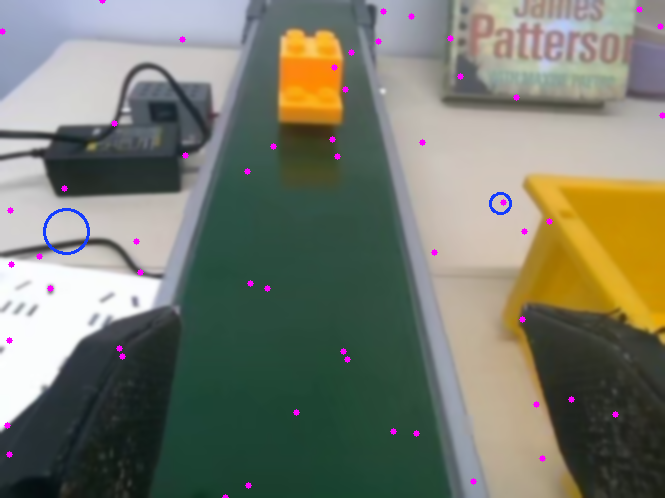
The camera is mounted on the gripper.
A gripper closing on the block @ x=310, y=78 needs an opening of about 3.4 cm.
